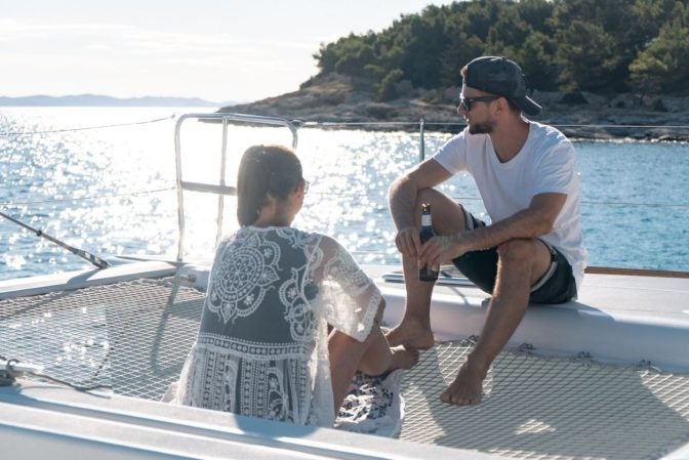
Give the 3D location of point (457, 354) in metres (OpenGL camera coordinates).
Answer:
(0.35, -0.38, -3.54)

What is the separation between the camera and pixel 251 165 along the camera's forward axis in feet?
8.32

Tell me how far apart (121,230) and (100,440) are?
20.0 m

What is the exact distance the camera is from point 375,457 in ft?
6.75

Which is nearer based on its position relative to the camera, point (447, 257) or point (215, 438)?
point (215, 438)

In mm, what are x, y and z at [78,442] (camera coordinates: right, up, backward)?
(-511, -408, -2221)

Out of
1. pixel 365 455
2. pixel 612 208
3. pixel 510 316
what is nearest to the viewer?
pixel 365 455

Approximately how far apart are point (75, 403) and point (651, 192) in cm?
2325

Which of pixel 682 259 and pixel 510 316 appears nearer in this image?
pixel 510 316

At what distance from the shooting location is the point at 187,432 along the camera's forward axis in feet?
7.27

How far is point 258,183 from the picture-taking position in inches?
99.6

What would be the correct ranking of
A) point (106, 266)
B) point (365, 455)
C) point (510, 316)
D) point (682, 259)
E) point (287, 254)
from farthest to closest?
point (682, 259) > point (106, 266) > point (510, 316) > point (287, 254) > point (365, 455)

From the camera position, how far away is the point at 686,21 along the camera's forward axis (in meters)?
55.6

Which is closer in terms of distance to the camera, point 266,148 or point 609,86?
point 266,148

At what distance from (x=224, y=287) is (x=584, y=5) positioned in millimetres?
58415

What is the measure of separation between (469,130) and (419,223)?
32 cm

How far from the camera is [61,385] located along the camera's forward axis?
256cm

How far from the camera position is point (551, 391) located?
3184mm

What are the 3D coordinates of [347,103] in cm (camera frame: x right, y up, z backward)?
(14, 709, -6494)

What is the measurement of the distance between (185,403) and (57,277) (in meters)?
1.82

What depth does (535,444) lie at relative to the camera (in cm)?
271

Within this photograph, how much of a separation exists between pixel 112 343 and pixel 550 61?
55.0m

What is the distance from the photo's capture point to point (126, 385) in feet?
10.6
